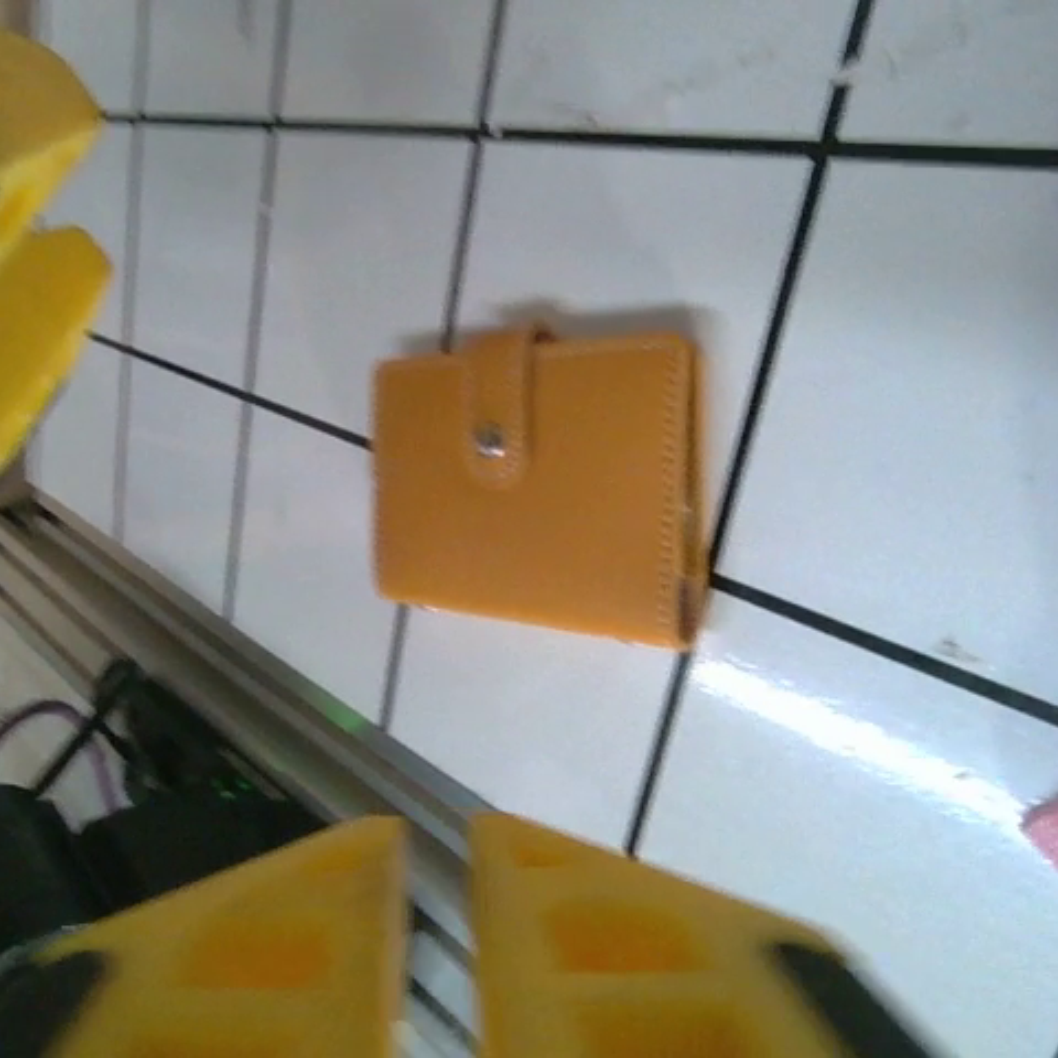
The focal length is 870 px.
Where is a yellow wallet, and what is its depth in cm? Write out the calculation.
Location: (538, 501)
Edge pixels: (538, 329), (538, 622)
Size in the image = 622 − 329 = 293 px
True size ≈ 7.8 cm
Depth = focal length × true size / size in the image = 870 × 7.8 / 293 = 23.2 cm
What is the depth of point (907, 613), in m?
0.185
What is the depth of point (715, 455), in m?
0.212
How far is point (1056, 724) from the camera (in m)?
0.169
